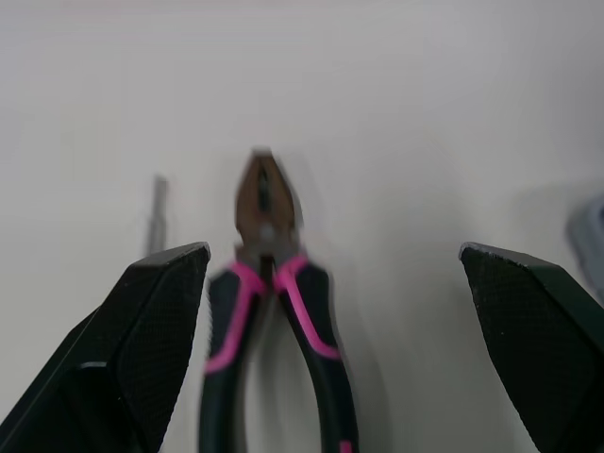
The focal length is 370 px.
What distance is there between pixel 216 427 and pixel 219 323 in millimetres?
33

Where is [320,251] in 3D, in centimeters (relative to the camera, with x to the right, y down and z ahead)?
(0.9, 1.3, 18.0)

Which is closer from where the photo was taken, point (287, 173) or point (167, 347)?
point (167, 347)

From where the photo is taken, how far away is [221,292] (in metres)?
0.136

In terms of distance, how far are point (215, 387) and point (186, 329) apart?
4.9 cm

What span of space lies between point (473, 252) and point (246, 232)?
0.100 meters

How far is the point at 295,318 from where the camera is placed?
0.137 m

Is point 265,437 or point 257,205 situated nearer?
point 265,437

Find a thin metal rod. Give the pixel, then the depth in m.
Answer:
(159, 212), 0.187 m

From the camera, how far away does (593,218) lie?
0.168 metres

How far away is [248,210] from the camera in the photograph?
173 mm

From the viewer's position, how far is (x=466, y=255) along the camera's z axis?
0.331ft

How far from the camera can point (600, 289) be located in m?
0.159

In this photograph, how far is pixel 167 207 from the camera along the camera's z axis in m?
0.189

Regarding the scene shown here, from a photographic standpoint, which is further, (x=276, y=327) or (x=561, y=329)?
(x=276, y=327)

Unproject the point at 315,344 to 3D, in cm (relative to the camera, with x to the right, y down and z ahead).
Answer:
(0.5, 4.2, 13.1)

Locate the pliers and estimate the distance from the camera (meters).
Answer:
[303,304], 0.139 meters

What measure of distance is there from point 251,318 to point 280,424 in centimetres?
4.4

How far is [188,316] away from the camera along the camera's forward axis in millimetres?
85
